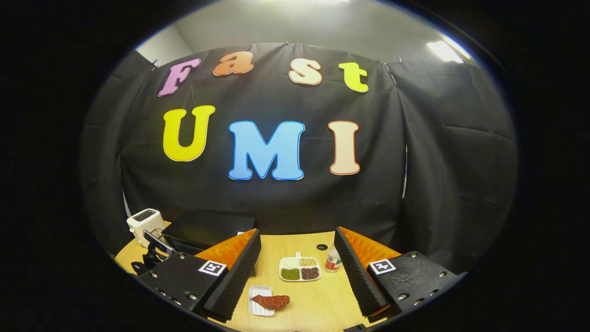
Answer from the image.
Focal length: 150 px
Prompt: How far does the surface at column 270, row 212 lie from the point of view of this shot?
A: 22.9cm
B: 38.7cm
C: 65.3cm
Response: C

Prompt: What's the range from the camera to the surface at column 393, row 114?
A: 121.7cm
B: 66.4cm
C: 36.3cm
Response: B

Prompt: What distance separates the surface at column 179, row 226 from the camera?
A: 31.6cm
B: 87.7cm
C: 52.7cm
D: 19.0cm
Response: C

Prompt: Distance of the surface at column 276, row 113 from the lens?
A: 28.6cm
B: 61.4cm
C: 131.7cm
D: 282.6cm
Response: B

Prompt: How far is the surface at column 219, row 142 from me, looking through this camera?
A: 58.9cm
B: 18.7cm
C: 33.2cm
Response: A

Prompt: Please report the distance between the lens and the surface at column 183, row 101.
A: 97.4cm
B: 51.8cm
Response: B

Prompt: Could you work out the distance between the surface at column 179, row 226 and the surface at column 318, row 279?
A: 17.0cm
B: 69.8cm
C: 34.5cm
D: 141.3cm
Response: B

